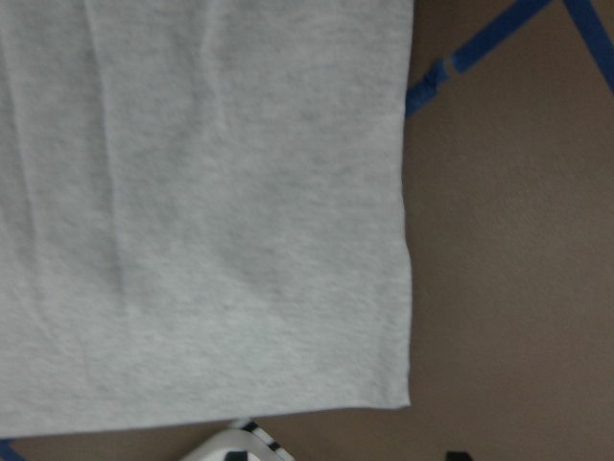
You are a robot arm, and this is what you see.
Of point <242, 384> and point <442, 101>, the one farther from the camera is point <242, 384>.
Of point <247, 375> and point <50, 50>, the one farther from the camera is point <247, 375>.
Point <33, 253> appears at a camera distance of 0.226 m.
